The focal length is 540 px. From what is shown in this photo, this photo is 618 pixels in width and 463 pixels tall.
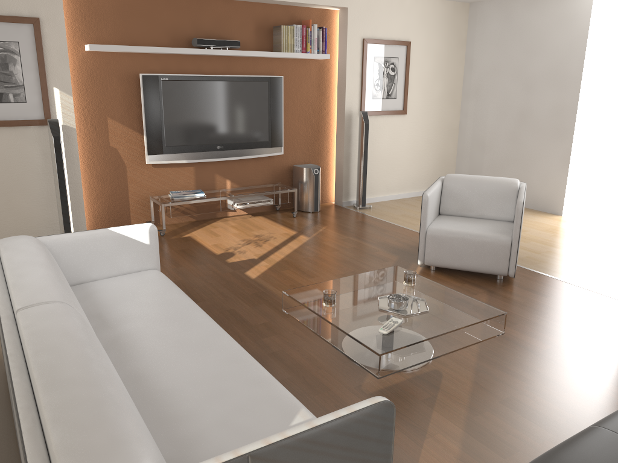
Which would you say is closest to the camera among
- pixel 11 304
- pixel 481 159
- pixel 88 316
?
pixel 11 304

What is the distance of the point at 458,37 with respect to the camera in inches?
278

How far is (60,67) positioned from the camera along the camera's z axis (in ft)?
15.3

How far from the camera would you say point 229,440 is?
1743 mm

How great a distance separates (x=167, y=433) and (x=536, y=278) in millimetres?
3403

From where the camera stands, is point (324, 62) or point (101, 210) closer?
point (101, 210)

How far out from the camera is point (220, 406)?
1.92m

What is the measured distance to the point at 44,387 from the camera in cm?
145

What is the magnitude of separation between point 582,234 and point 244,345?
13.4 ft

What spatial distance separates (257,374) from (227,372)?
120mm

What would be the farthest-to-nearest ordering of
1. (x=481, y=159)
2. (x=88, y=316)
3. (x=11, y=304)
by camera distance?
(x=481, y=159)
(x=88, y=316)
(x=11, y=304)

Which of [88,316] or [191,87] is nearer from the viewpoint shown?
[88,316]

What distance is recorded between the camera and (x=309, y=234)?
546cm

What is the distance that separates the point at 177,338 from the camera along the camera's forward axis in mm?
2419

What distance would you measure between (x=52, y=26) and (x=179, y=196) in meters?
1.86

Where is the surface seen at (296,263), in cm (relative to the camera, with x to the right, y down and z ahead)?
(-11, 27, 459)

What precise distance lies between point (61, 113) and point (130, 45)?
3.18 ft

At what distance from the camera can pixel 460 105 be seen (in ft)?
24.2

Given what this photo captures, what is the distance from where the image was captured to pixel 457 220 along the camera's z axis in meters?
4.57

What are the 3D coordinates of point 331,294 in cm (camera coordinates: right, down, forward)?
(12, 35, 295)

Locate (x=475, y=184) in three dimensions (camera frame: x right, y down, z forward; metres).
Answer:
(1.46, -0.41, 4.68)

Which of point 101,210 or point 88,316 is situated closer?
point 88,316

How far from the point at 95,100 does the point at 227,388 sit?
397cm
